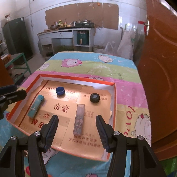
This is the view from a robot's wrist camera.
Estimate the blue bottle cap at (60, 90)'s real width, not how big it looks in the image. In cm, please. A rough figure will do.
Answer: 3
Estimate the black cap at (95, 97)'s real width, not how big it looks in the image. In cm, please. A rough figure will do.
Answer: 3
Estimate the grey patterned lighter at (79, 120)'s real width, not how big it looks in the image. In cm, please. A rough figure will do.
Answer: 2
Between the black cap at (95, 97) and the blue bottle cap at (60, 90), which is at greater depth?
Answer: blue bottle cap
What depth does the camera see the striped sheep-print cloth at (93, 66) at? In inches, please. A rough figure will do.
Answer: 16
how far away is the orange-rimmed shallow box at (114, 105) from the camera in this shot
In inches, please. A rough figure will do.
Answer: 9
